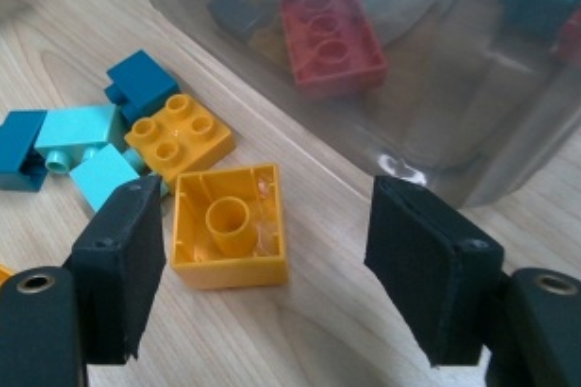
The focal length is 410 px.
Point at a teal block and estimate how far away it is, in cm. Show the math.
Position in the image: (104, 170)
Edge pixels: (82, 192), (123, 159)
Apparent size = √((123 − 82)² + (192 − 159)²) = 53 px
Real size ≈ 1.8 cm
Distance = focal length × real size / apparent size = 410 × 1.8 / 53 = 13.9 cm
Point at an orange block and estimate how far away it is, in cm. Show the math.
Position in the image: (229, 242)
Edge pixels: (220, 170), (230, 285)
Apparent size = √((230 − 220)² + (285 − 170)²) = 115 px
Real size ≈ 3.4 cm
Distance = focal length × real size / apparent size = 410 × 3.4 / 115 = 12.1 cm
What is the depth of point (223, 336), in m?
0.123
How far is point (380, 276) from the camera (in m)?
0.092
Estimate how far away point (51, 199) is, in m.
0.165
